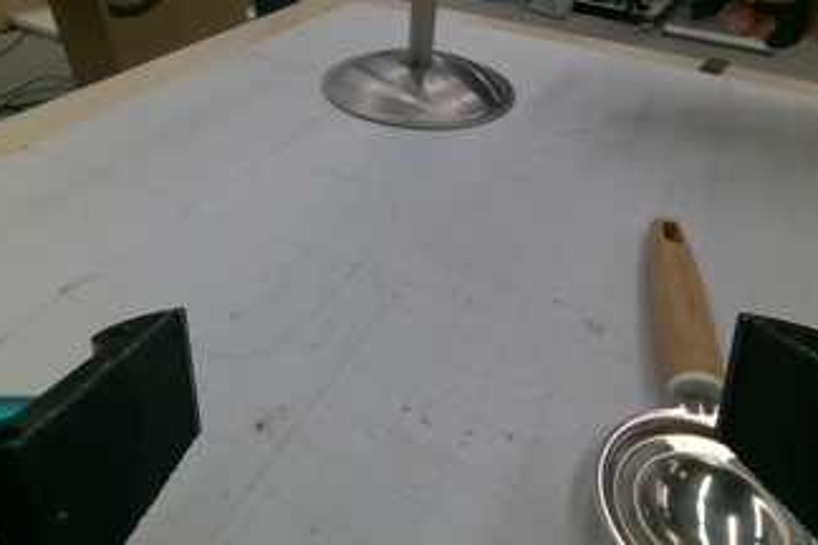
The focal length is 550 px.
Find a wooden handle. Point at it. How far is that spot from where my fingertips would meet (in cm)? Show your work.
Where the fingertips would meet: at (448, 339), depth ≈ 11.4 cm
Wooden handle: at (690, 351), depth ≈ 20.6 cm
Ahead = object depth - fingertip depth = 20.6 - 11.4 = 9.2 cm
Right of the fingertips ≈ 10.0 cm
Down from the fingertips ≈ 1.1 cm
Distance = √(ahead² + right² + down²) = √(9.2² + 10.0² + 1.1²) = 13.6 cm
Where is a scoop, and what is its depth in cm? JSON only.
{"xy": [710, 541], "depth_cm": 16.7}
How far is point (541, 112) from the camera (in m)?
0.406
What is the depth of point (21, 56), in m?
1.977
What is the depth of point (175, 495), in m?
0.173
